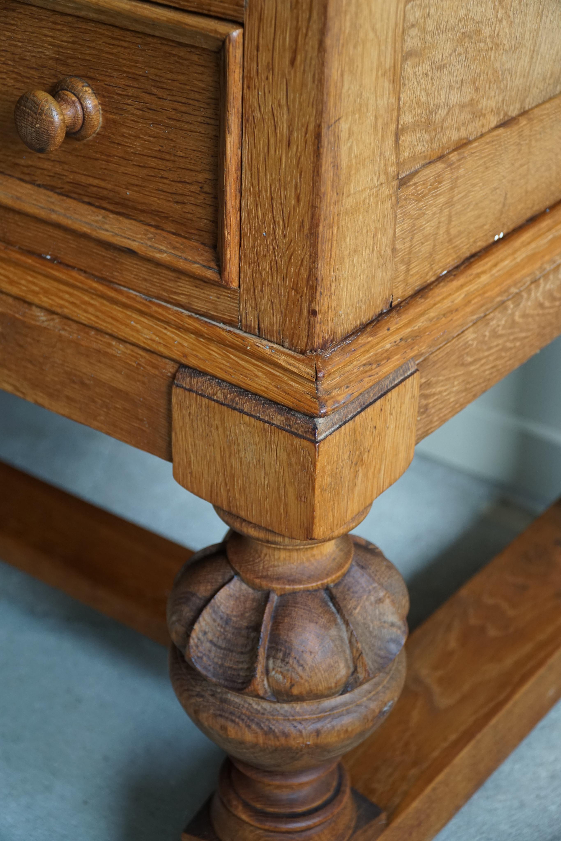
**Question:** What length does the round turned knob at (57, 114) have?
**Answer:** About 3.7 centimetres.

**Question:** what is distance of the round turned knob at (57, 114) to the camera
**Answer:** About 58.5 centimetres.

